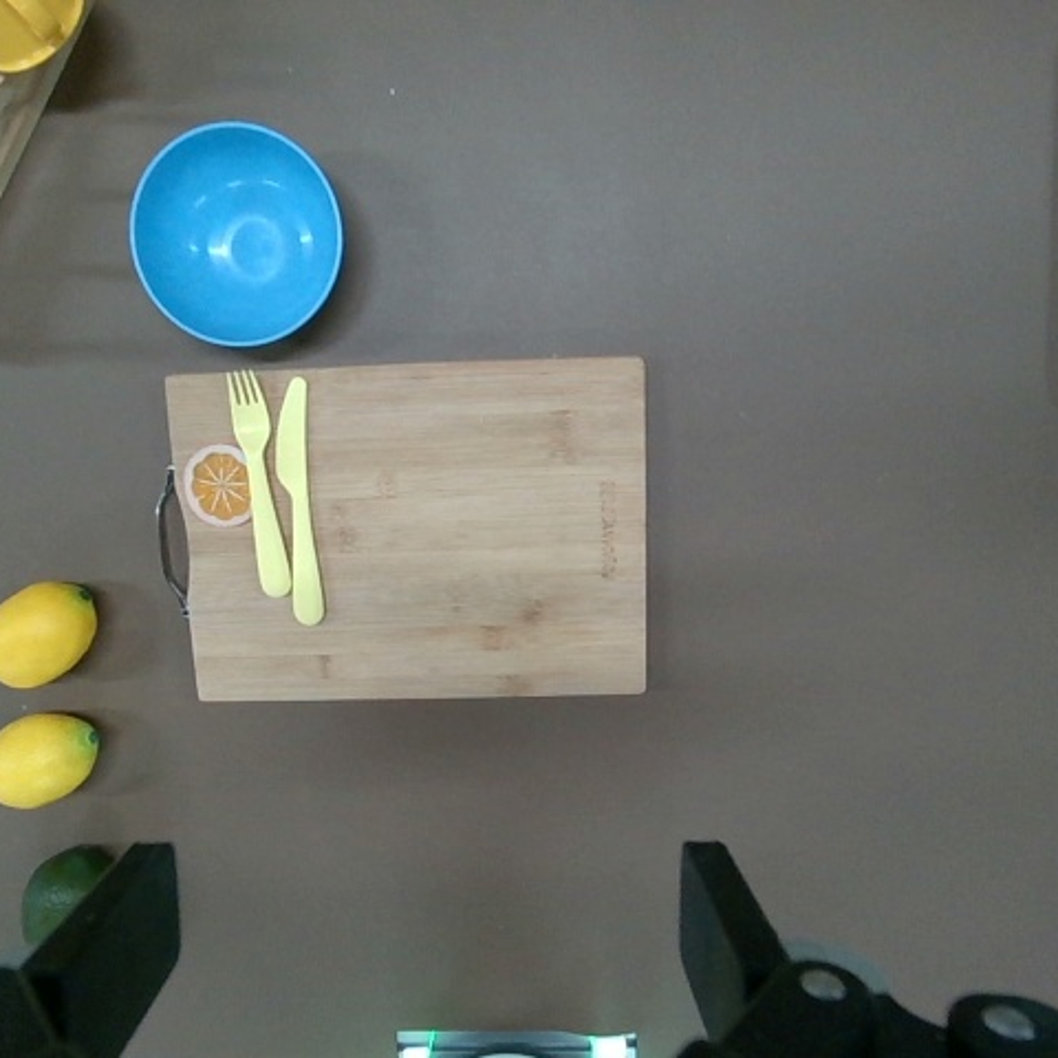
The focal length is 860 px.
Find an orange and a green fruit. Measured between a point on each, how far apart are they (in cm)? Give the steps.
Orange: pixel (217, 472), depth: about 59.3 cm
Green fruit: pixel (65, 876), depth: about 62.3 cm
Difference across the image: about 31.9 cm
Depth difference = 62.3 - 59.3 = 3.0 cm
Total distance = sqrt(difference across the image^2 + depth difference^2) = sqrt(31.9^2 + 3.0^2) = 32.0 cm
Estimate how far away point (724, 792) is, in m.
0.638
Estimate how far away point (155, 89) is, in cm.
56.5
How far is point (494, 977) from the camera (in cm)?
67.4
